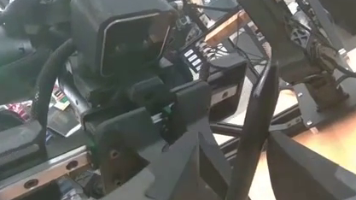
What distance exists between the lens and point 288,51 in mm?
449

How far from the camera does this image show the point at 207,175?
0.153 m

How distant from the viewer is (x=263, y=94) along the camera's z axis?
9.7 centimetres

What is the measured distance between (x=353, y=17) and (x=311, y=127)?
7.045 feet

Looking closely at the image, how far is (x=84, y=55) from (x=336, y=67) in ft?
1.502

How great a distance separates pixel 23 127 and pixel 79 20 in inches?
2.46

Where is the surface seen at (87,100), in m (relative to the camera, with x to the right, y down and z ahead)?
(-0.054, 0.000, 0.174)

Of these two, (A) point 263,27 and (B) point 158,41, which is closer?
(B) point 158,41

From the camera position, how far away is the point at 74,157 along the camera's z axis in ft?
0.512

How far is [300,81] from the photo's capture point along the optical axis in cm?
48.8

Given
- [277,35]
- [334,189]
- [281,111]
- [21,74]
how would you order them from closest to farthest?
[334,189] → [21,74] → [277,35] → [281,111]

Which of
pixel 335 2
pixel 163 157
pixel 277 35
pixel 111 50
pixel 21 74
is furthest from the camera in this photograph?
pixel 335 2

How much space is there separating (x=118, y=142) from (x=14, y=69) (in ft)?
0.324

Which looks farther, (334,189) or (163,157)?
(163,157)

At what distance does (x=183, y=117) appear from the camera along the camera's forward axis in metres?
0.171

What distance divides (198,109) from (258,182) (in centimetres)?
40.5

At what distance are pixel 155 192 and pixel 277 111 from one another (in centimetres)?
62.6

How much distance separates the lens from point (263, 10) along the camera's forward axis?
428 mm

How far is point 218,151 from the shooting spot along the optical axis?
15.6 cm

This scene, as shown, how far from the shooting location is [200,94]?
178mm

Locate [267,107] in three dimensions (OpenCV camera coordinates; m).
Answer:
(0.033, 0.003, 0.097)

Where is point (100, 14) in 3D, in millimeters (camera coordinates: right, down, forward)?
(-38, -43, 144)

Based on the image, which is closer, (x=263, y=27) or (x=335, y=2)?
(x=263, y=27)
